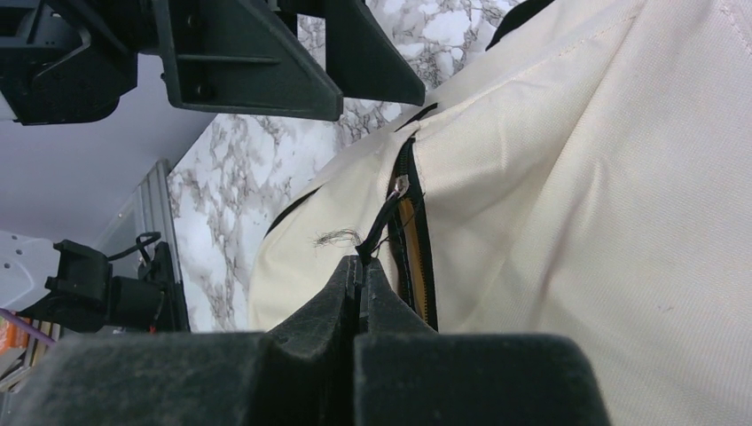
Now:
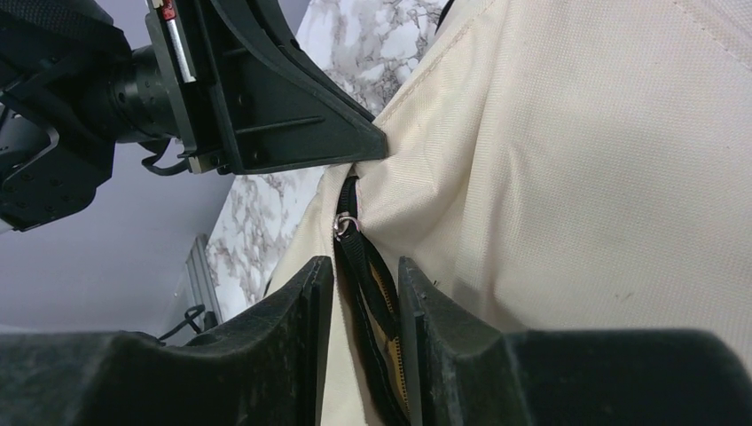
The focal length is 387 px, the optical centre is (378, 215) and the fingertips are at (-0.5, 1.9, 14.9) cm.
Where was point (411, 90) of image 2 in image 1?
[495, 87]
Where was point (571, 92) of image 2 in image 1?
[661, 131]
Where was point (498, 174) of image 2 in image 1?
[579, 181]
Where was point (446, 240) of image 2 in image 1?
[501, 225]
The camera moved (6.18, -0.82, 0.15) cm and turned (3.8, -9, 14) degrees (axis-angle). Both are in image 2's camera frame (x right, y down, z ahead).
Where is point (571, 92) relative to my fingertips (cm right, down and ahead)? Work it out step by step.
In image 1: (661, 131)
Lens distortion: small
With the camera's turn undone = (661, 131) rotated by (-3.8, 9, -14) degrees = (729, 67)
Disparity in x = 729 − 571 = 158 px
Pixels from centre = 729 − 378 = 351 px
Depth = (focal length × move right − pixels from centre × move ahead) ÷ disparity = (387 × 6.18 − 351 × 0.15) ÷ 158 = (2391.66 − 52.65) ÷ 158 = 2339.01 ÷ 158 = 14.8 cm
Right of the camera = (x − centre x) × depth ÷ focal length = (571 − 378) × 14.8 ÷ 387 = 7.4 cm
Down from the camera = (y − centre y) × depth ÷ focal length = (92 − 215) × 14.8 ÷ 387 = -4.7 cm
From the fingertips = (right, down, depth) − fingertips = (7.4, -4.7, 14.8) − (-0.5, 1.9, 14.9) = (7.9, -6.6, -0.1) cm
Between the fingers? no
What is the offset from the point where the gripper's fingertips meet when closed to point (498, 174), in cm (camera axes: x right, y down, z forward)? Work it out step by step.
In image 1: (579, 181)
Lens distortion: small
With the camera's turn undone = (579, 181) rotated by (-3.8, 9, -14) degrees = (648, 145)
Disparity in x = 648 − 498 = 150 px
Pixels from centre = 648 − 378 = 270 px
Depth = (focal length × move right − pixels from centre × move ahead) ÷ disparity = (387 × 6.18 − 270 × 0.15) ÷ 150 = (2391.66 − 40.5) ÷ 150 = 2351.16 ÷ 150 = 15.7 cm
Right of the camera = (x − centre x) × depth ÷ focal length = (498 − 378) × 15.7 ÷ 387 = 4.9 cm
Down from the camera = (y − centre y) × depth ÷ focal length = (174 − 215) × 15.7 ÷ 387 = -1.7 cm
From the fingertips = (right, down, depth) − fingertips = (4.9, -1.7, 15.7) − (-0.5, 1.9, 14.9) = (5.4, -3.6, 0.8) cm
Between the fingers? no
